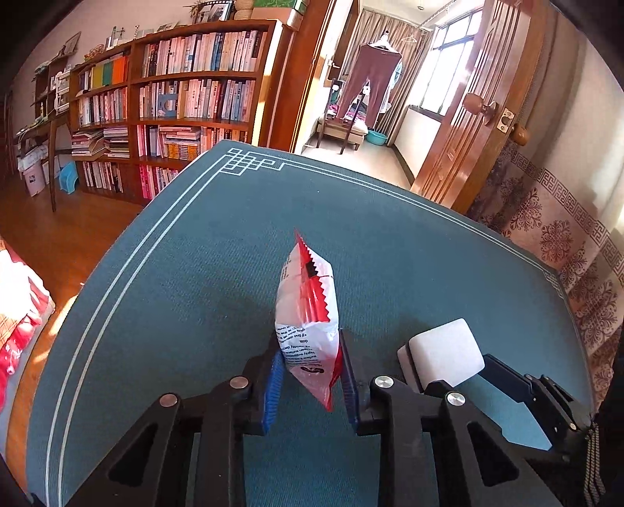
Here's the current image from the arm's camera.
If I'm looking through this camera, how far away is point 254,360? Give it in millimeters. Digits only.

97

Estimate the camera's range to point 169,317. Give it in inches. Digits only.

5.6

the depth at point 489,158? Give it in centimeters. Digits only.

37.6

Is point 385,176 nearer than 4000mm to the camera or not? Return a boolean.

true

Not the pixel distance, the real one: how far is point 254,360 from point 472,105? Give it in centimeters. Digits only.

62.9

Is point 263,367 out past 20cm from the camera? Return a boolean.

false

